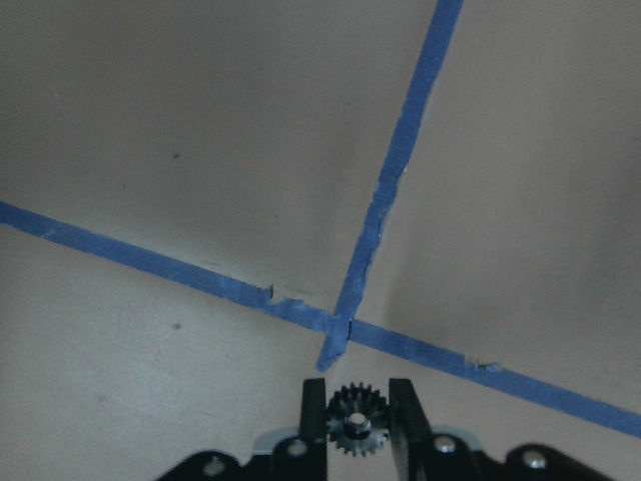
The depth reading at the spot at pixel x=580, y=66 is 19 cm.
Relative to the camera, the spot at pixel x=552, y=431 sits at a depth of 20 cm.
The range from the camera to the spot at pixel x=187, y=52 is 20 cm.
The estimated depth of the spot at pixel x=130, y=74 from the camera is 21 cm.
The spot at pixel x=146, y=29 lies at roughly 20 cm from the camera.
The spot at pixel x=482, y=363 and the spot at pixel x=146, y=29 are 21 cm apart.
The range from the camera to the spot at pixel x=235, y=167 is 20 cm.
